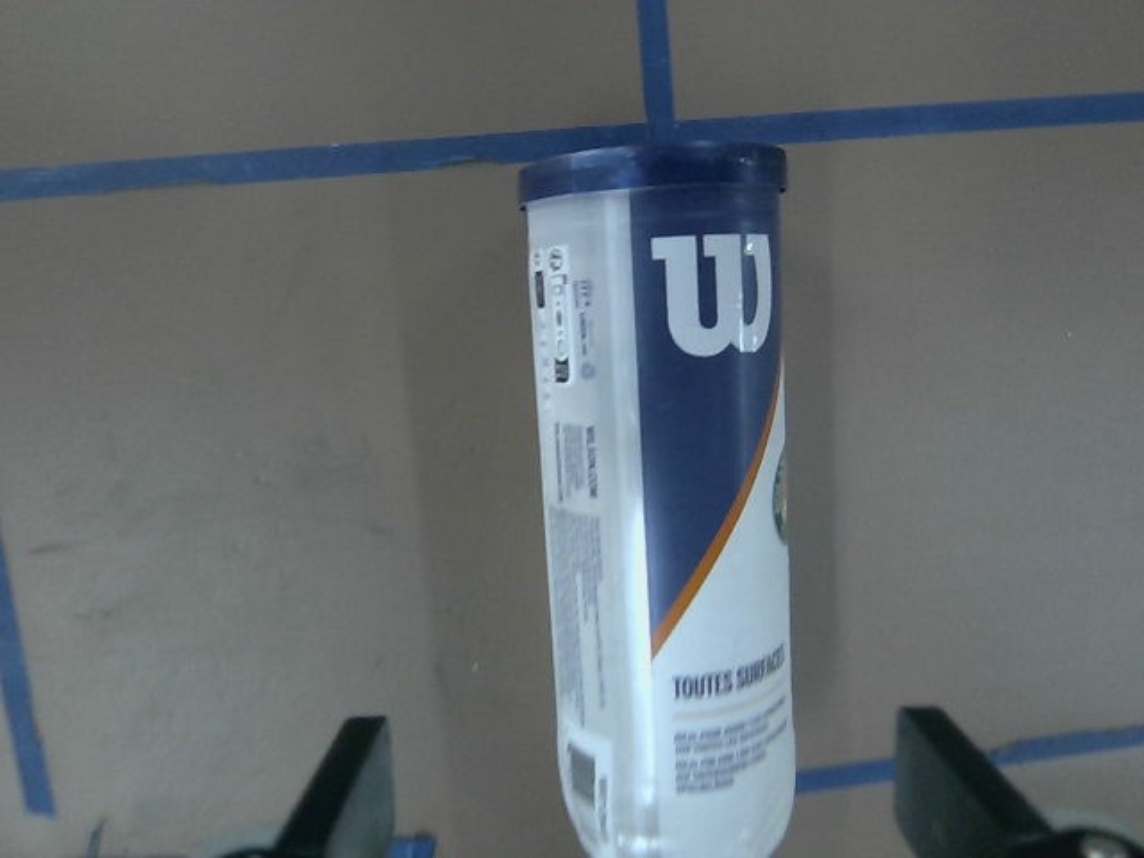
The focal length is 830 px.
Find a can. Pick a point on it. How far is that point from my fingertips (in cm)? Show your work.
Where the fingertips would meet: pixel (637, 731), depth ≈ 16.0 cm
Can: pixel (653, 240), depth ≈ 20.6 cm
Forward = object depth - fingertip depth = 20.6 - 16.0 = 4.6 cm
Right of the fingertips ≈ 0.7 cm
Down from the fingertips ≈ -10.5 cm
Total distance = √(forward² + right² + down²) = √(4.6² + 0.7² + (-10.5)²) = 11.5 cm
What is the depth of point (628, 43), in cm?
27.1
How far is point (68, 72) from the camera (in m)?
0.26
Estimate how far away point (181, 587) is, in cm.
28.4
